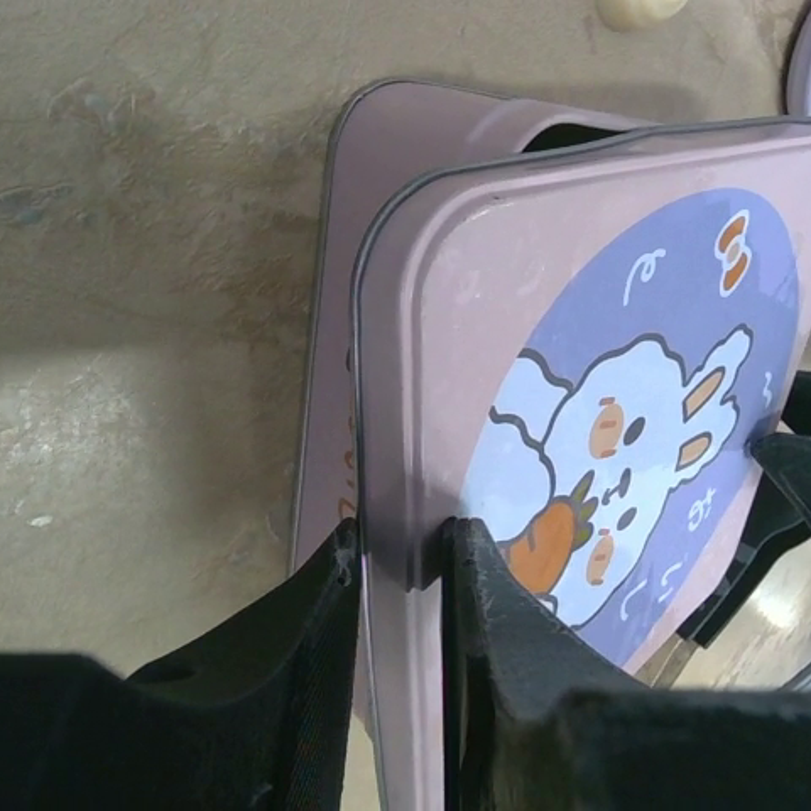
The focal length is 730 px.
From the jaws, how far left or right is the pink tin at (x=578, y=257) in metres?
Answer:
The left-right offset of the pink tin with respect to the end effector is 0.032 m right.
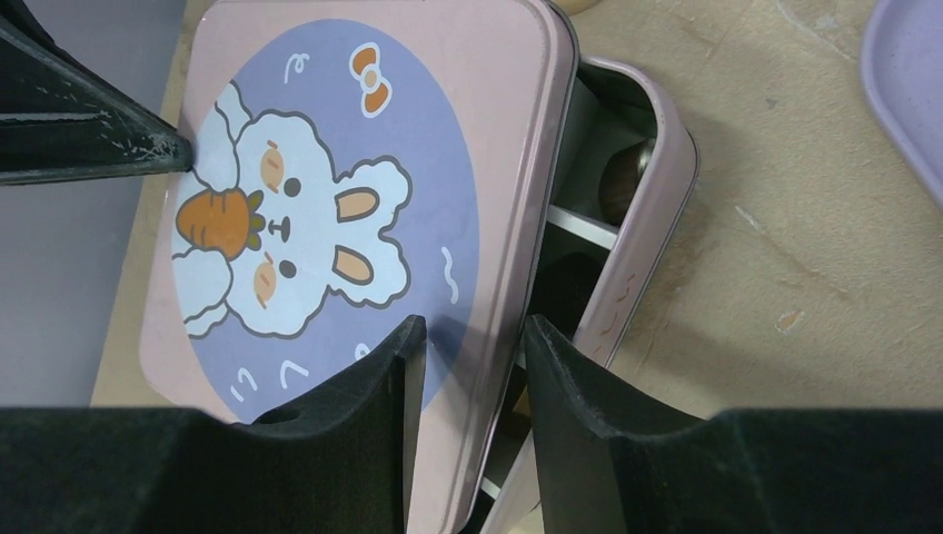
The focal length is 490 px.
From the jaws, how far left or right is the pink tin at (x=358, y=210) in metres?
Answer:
The left-right offset of the pink tin at (x=358, y=210) with respect to the end effector is 0.041 m left.
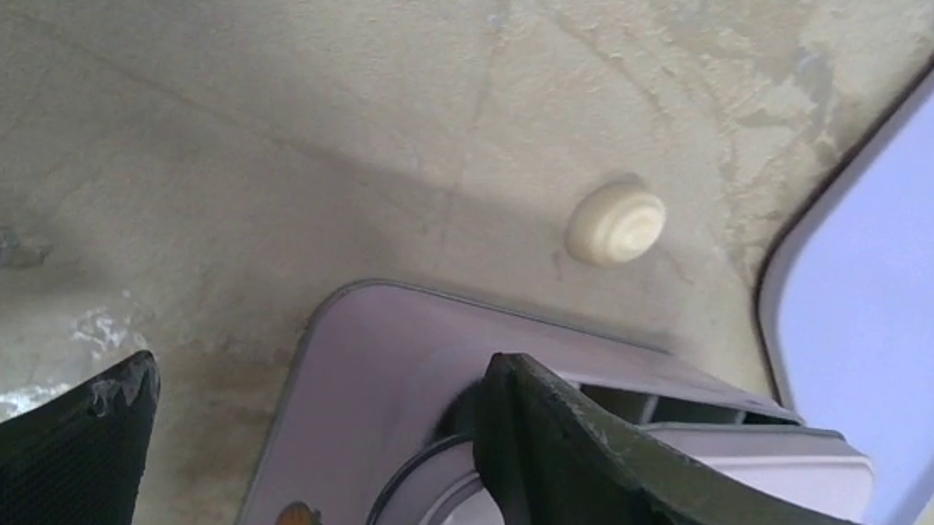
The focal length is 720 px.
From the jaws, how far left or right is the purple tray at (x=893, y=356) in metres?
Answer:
The left-right offset of the purple tray at (x=893, y=356) with respect to the end effector is 0.305 m right.
